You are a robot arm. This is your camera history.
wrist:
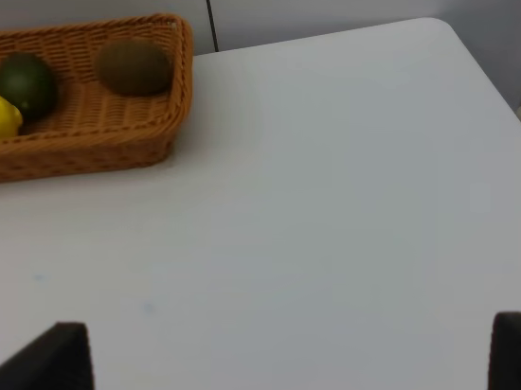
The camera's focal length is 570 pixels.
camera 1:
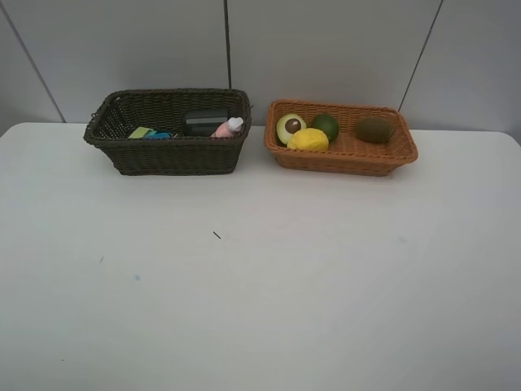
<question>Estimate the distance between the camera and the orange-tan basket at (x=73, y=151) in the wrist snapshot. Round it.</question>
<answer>Approximately 0.51 m.</answer>
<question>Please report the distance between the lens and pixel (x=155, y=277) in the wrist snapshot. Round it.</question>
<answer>Approximately 0.46 m.</answer>
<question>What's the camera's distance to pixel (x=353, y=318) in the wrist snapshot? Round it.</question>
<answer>Approximately 0.42 m.</answer>
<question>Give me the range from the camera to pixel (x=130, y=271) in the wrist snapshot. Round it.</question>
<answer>Approximately 0.47 m.</answer>
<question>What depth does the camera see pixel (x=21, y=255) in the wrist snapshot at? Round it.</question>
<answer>Approximately 0.50 m.</answer>
